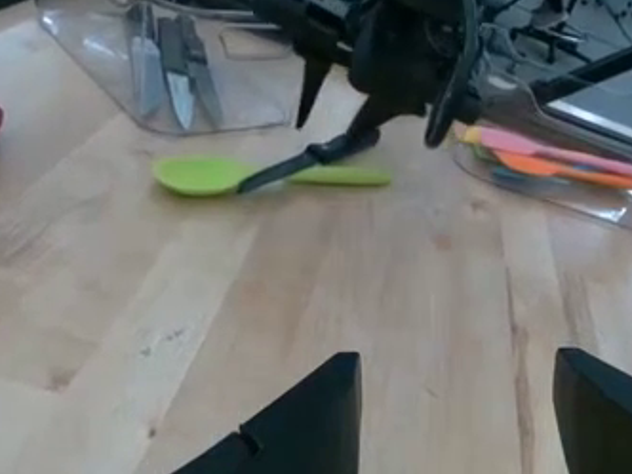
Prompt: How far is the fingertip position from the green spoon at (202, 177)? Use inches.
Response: 14.4 in

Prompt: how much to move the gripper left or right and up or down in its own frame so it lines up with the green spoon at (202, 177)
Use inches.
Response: left by 5.8 in and down by 1.5 in

